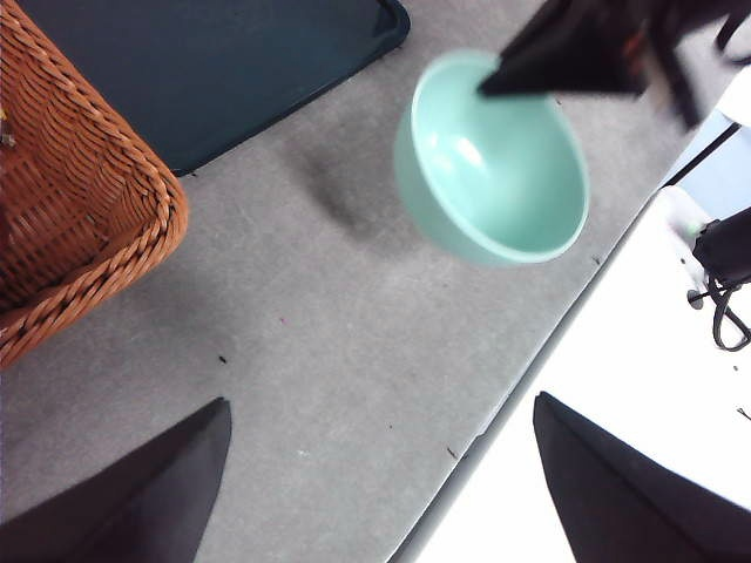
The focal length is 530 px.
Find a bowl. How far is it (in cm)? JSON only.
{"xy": [492, 158], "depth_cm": 36.3}
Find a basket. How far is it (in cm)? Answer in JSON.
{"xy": [72, 199], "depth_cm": 30.1}
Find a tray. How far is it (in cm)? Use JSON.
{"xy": [212, 60], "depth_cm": 37.4}
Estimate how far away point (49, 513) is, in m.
0.077
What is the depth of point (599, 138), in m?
0.509
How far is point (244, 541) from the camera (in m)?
0.289
